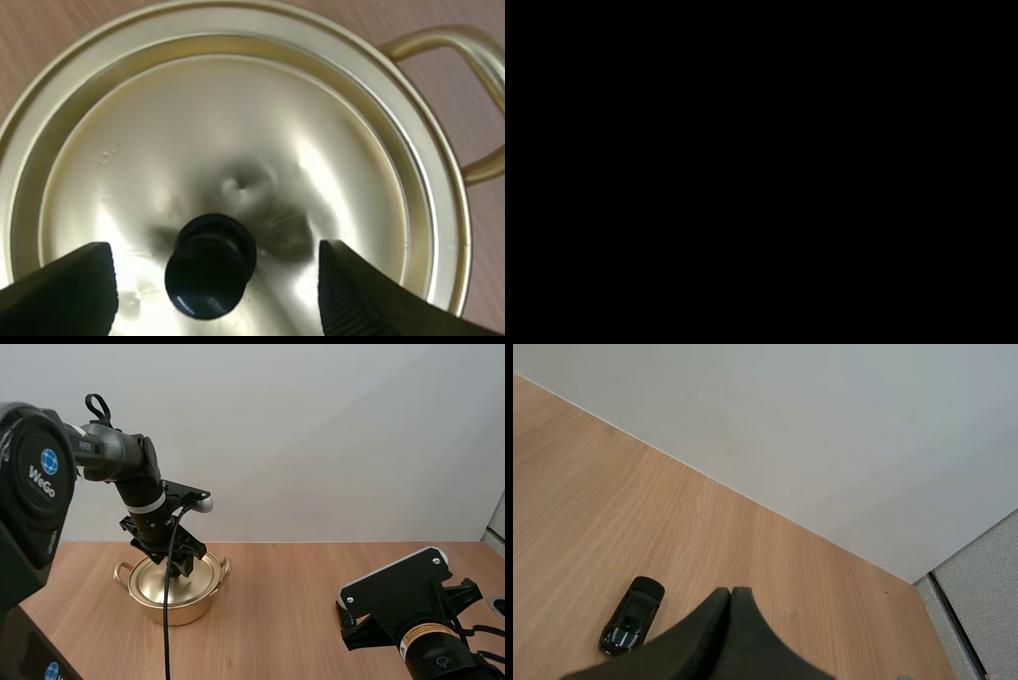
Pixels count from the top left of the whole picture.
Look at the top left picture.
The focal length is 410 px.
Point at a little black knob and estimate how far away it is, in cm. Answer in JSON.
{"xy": [209, 266], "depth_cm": 11.4}
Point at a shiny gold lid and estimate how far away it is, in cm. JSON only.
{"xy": [232, 143], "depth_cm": 14.3}
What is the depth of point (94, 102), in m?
0.14
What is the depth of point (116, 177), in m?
0.15
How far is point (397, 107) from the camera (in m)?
0.14
